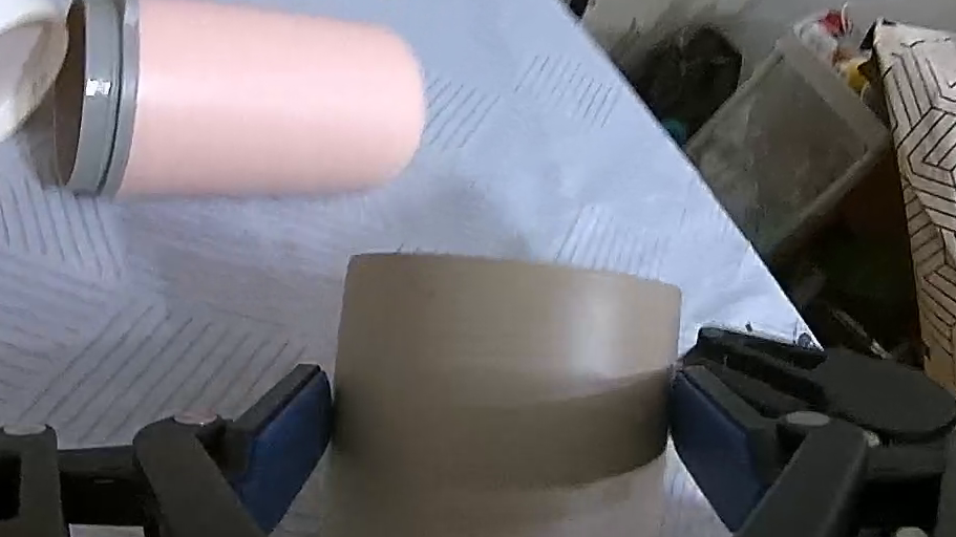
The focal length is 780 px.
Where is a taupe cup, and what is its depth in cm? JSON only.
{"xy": [498, 423], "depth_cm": 11.9}
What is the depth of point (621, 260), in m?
0.340
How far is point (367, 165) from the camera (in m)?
0.252
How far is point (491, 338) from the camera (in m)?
0.121
